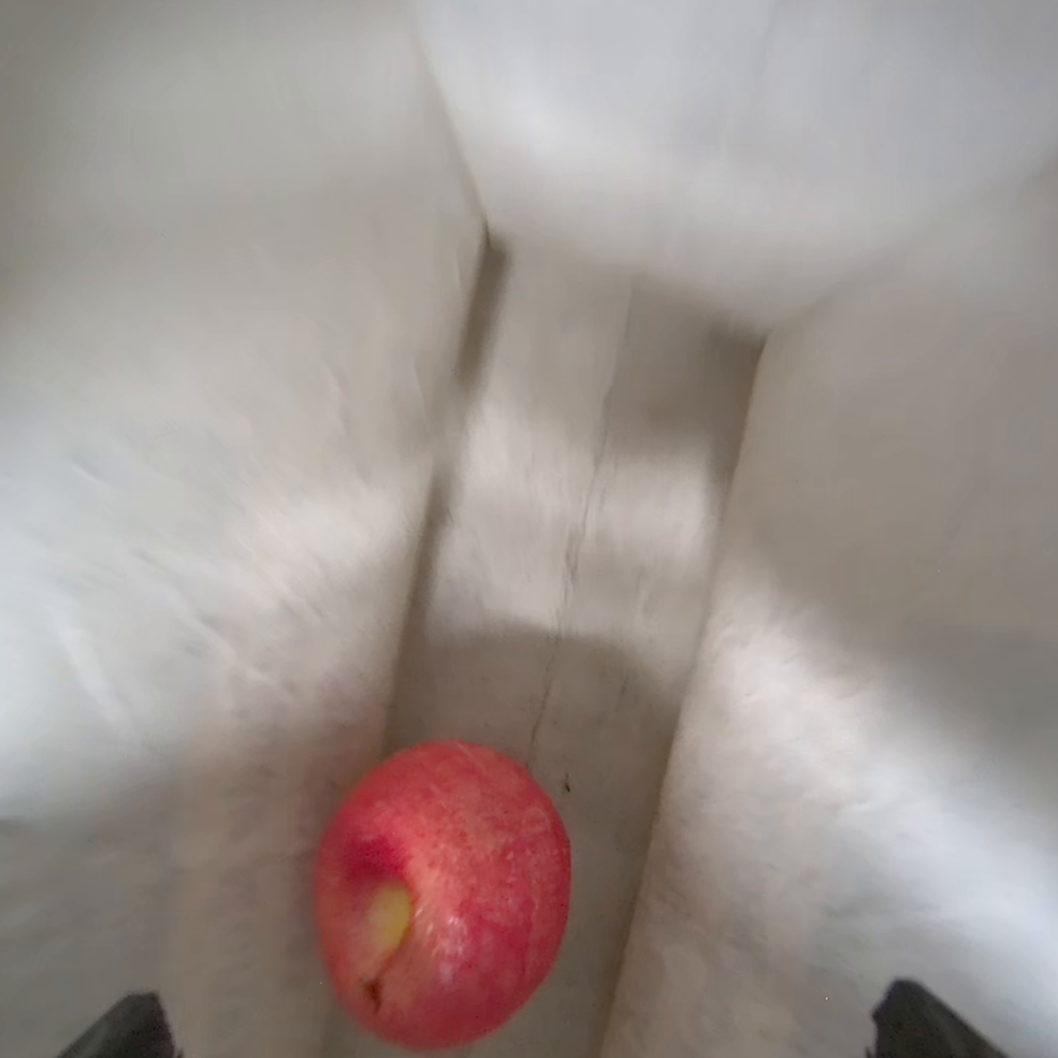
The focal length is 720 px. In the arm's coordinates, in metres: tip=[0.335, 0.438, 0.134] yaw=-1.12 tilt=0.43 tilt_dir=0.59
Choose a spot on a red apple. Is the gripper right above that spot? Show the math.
Red apple: pixel (446, 848)
Going straight down, the gripper lands at: (518, 852)
Gap right in the picture ~ -0.015 m
Gap up in the picture ~ 0.003 m
Picture right, in the arm's axes = (cos(yaw), sin(yaw)) = (cos(-1.12), sin(-1.12)) = (0.436, -0.900)
Picture up, in the arm's axes = (-sin(yaw), cos(yaw)) = (0.900, 0.436)
Move = gap right * picture right + gap up * picture up = -0.015 * (0.436, -0.900) + 0.003 * (0.900, 0.436) = (-0.004, 0.015) m
New position = tip + move = (0.335, 0.438) + (-0.004, 0.015) = (0.331, 0.453) m
Length of the move = sqrt((-0.004)**2 + 0.015**2) = 0.016 m
Lined up (within 0.02 m)? 0.016 < 0.02, so yes
